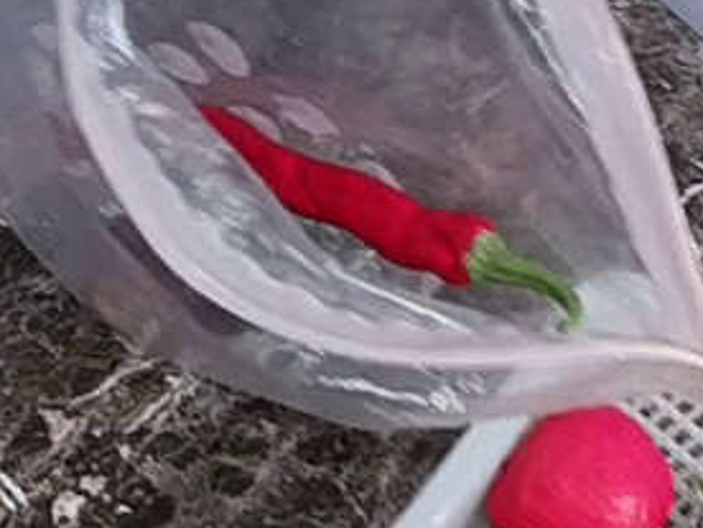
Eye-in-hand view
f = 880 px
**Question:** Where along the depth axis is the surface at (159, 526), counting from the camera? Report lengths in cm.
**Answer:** 33.6 cm or so.

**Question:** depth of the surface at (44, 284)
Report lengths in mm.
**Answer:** It's about 375 mm away.

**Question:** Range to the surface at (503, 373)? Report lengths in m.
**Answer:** Roughly 0.193 m.

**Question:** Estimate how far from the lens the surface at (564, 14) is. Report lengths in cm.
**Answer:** Depth: 18.8 cm.

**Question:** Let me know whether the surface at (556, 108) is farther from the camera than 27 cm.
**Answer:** Nope

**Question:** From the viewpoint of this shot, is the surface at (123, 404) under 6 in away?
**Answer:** Nope

